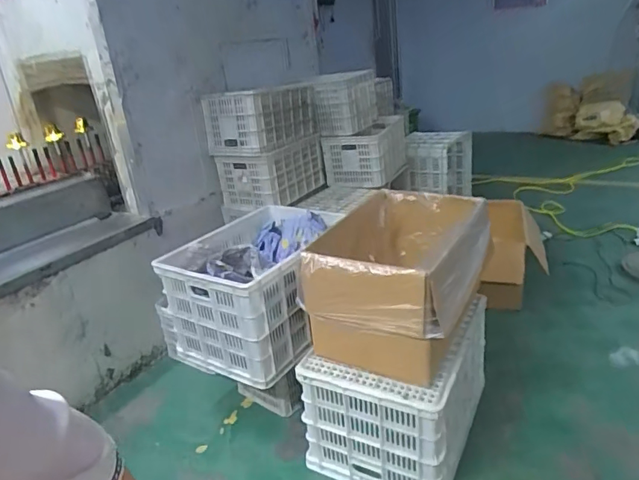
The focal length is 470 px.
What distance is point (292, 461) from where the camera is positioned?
161.7 centimetres

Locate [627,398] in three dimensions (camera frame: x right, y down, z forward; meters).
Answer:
(1.186, 0.611, 1.812)

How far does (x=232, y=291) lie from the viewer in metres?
1.497

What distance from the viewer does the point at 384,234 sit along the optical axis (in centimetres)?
186.1

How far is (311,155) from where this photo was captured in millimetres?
2700

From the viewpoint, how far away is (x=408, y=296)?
1202mm

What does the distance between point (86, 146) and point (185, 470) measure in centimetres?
163.9

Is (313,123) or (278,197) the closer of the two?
(278,197)

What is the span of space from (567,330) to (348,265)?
1415 millimetres

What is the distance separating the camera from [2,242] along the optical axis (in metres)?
1.922

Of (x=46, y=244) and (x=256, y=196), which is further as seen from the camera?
(x=256, y=196)

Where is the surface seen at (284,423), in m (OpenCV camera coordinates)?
(-0.132, 0.697, 1.789)

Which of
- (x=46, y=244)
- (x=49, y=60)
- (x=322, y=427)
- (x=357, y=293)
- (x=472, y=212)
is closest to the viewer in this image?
(x=357, y=293)

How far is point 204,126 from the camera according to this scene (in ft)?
7.720

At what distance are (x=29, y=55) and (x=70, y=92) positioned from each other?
0.262 m

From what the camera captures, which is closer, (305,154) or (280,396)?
(280,396)

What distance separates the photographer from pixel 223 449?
5.613ft

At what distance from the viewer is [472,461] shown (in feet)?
4.862

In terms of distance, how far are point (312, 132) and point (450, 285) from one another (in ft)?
5.321

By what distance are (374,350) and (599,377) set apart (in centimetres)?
114.1

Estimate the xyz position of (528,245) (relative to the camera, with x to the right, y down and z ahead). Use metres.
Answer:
(1.042, 0.025, 2.344)

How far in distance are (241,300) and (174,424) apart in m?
0.701

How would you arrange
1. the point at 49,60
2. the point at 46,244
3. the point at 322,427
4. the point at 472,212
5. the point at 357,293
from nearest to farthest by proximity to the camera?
the point at 357,293 < the point at 322,427 < the point at 472,212 < the point at 46,244 < the point at 49,60
